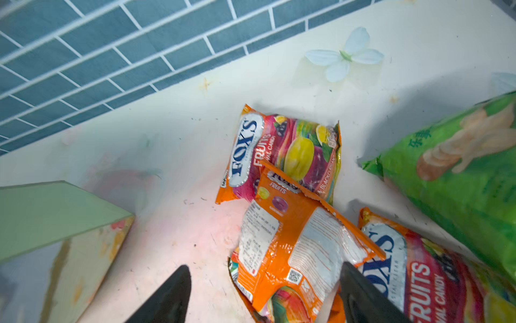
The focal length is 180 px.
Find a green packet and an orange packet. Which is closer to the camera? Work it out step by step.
Green packet: at (460, 173), depth ≈ 12.6 cm
Orange packet: at (293, 245), depth ≈ 16.4 cm
Depths: 12.6 < 16.4
Closer: green packet
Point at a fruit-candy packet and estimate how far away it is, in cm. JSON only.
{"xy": [281, 156], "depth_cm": 21.5}
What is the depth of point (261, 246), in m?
0.178
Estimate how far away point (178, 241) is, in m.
0.258
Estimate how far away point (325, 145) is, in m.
0.217
